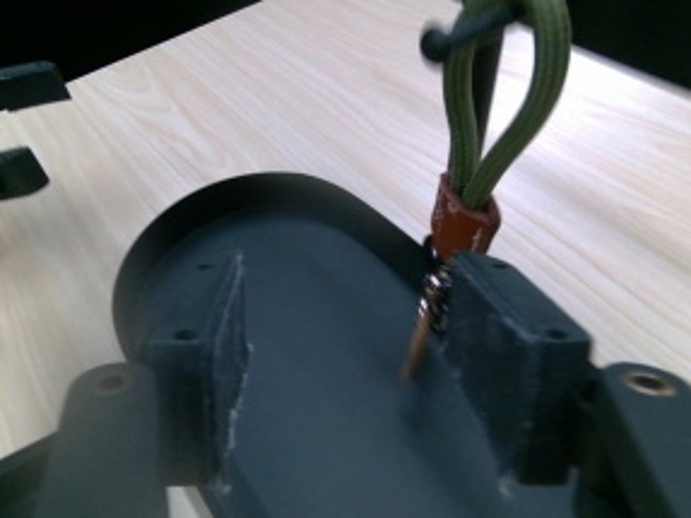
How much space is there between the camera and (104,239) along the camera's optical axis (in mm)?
330

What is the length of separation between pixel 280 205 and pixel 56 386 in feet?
0.545

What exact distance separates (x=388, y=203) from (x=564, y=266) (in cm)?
11.1

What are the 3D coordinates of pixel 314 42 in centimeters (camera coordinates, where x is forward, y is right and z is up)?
(48.0, -3.0, 20.0)

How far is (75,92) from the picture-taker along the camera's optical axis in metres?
0.441

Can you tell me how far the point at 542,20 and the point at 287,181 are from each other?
21.9cm

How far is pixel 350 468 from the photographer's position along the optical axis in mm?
237

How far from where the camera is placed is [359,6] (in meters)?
0.522

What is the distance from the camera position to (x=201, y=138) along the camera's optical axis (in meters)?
0.395

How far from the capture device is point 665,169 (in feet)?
1.164

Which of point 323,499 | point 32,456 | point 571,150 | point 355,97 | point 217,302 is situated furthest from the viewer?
point 355,97

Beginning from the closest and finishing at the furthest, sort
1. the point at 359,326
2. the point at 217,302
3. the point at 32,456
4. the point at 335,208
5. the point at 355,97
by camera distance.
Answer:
1. the point at 32,456
2. the point at 217,302
3. the point at 359,326
4. the point at 335,208
5. the point at 355,97

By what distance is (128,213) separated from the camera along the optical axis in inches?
13.59

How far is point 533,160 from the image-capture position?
0.366 meters

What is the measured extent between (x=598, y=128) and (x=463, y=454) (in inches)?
10.32

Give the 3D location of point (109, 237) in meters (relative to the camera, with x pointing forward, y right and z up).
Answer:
(0.332, -0.155, 0.014)

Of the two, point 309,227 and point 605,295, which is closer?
point 605,295

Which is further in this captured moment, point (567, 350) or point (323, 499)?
point (323, 499)

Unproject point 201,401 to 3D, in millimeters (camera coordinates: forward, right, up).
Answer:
(70, -20, -20)

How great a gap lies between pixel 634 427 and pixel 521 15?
0.092 m

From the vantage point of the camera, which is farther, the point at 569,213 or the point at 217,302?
the point at 569,213

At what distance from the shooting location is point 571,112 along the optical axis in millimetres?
397

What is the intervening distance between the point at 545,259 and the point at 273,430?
18.2cm
